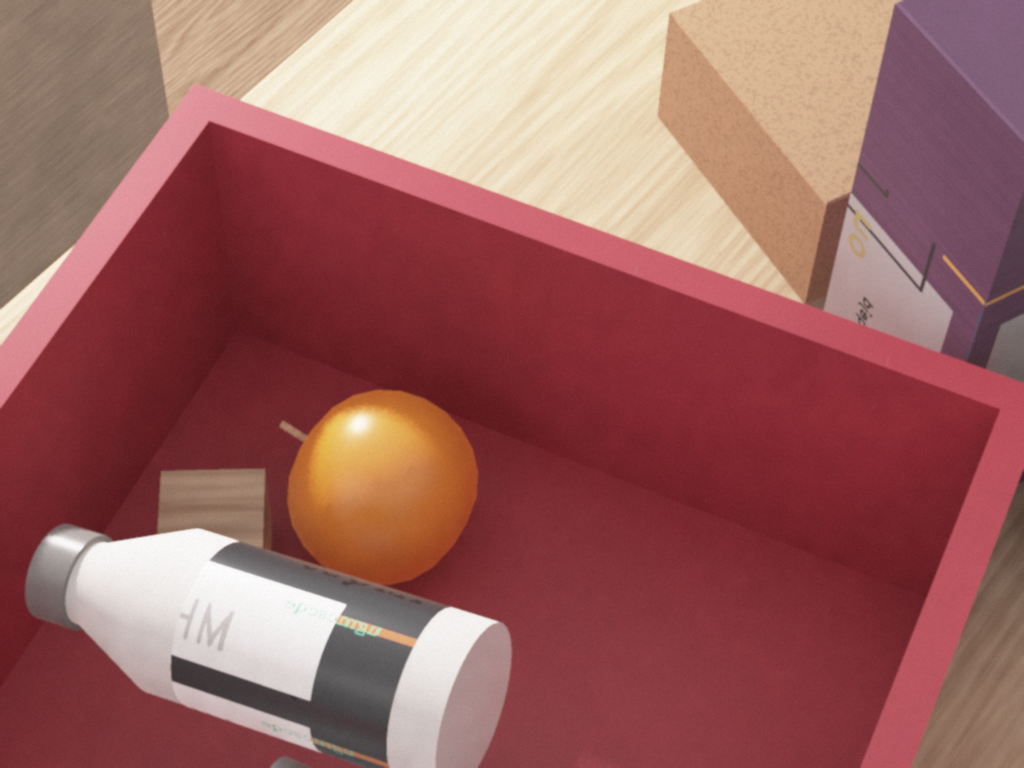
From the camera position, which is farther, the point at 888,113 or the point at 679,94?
the point at 679,94

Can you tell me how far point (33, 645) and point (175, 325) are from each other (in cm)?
12.0

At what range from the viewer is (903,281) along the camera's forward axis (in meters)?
0.699

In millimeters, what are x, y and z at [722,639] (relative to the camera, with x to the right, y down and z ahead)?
(73, 88, 744)

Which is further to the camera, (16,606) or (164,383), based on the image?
(164,383)

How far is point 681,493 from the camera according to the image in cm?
77.1

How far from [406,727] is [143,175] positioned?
217mm

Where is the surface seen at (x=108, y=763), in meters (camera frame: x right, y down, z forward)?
(-0.133, 0.125, 0.712)

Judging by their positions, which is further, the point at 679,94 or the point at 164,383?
the point at 679,94

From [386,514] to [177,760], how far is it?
0.353ft

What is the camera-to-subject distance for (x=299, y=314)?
2.587 feet

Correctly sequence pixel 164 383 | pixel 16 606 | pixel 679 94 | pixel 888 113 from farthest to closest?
pixel 679 94
pixel 164 383
pixel 16 606
pixel 888 113

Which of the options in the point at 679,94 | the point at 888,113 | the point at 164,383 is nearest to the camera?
the point at 888,113

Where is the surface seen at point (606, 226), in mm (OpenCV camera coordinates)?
(37, -62, 854)

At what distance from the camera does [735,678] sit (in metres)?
0.735

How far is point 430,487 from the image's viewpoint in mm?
709

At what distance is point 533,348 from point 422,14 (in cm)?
23.4

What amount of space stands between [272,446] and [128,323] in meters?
0.090

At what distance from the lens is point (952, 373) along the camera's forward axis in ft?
2.189

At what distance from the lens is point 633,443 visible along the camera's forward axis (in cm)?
76.0

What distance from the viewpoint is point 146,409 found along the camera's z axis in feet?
2.493

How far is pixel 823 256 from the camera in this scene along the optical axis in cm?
81.2
